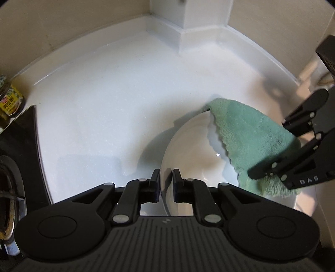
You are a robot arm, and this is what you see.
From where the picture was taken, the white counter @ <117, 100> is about 0.278 m away.
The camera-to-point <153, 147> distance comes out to 0.245 m.
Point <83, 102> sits 0.273 m from the camera.
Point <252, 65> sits 0.373 m from the camera.
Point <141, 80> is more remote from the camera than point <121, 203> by 0.232 m.
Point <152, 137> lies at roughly 0.251 m from the camera.
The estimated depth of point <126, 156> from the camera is 0.234 m.
